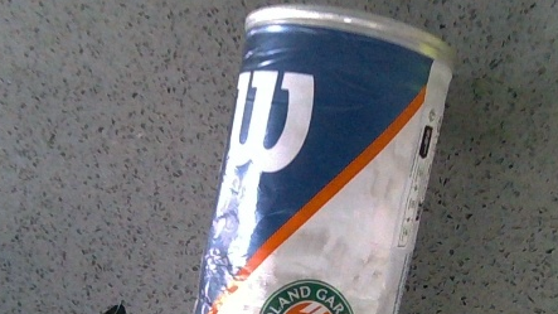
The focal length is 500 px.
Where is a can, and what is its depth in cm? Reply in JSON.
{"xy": [343, 90], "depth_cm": 13.9}
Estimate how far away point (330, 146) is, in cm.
14.0
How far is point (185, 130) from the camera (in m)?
0.234
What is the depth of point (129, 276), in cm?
24.6
